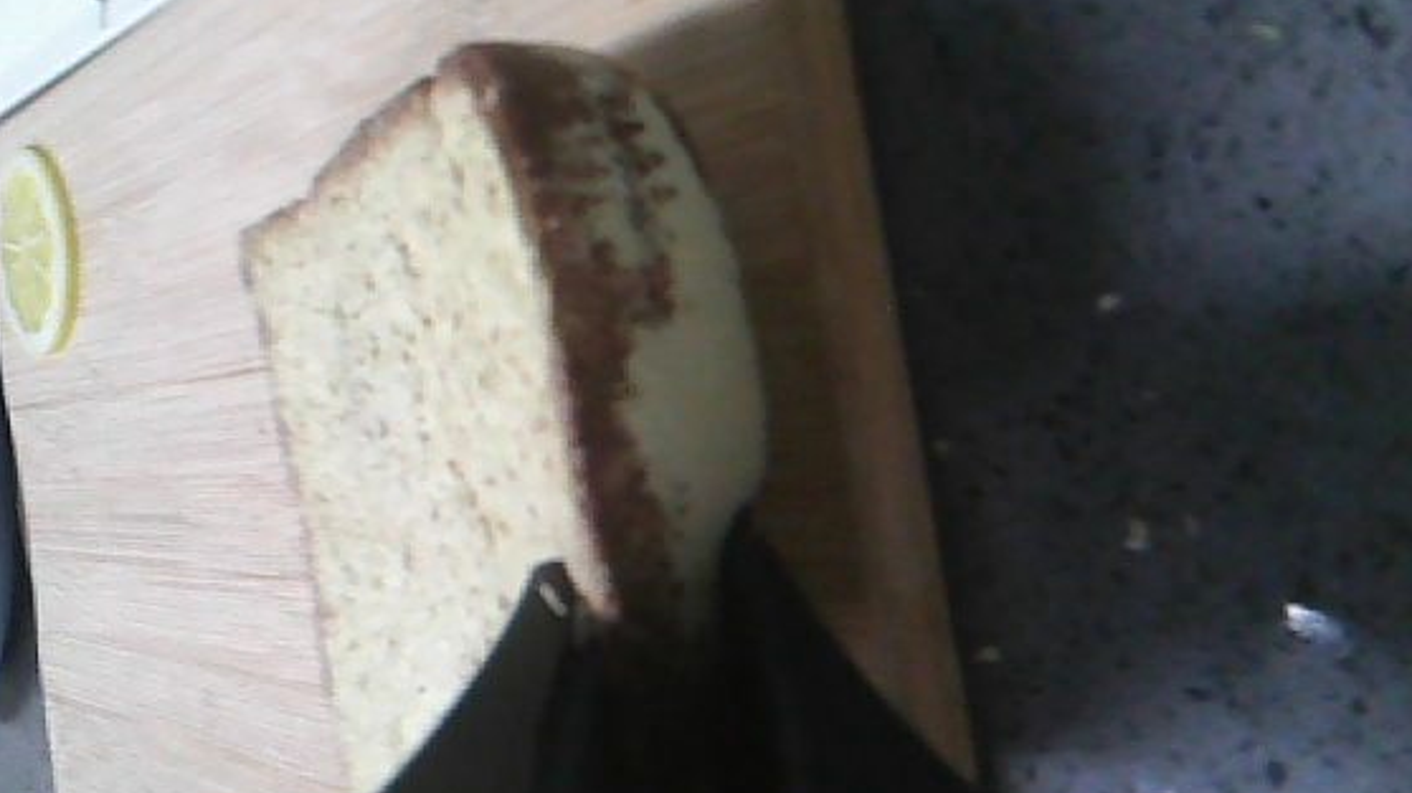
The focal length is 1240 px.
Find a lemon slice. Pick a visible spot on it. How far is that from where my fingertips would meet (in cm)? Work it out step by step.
Where the fingertips would meet: pixel (668, 652), depth ≈ 11.7 cm
Lemon slice: pixel (39, 249), depth ≈ 34.8 cm
Ahead = object depth - fingertip depth = 34.8 - 11.7 = 23.1 cm
Right of the fingertips ≈ -16.8 cm
Down from the fingertips ≈ -4.9 cm
Total distance = √(ahead² + right² + down²) = √(23.1² + (-16.8)² + (-4.9)²) = 29.0 cm
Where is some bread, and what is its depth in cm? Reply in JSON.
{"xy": [505, 328], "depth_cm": 11.1}
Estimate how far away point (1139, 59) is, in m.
0.144
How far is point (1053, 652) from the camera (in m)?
0.155
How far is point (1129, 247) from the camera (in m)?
0.145
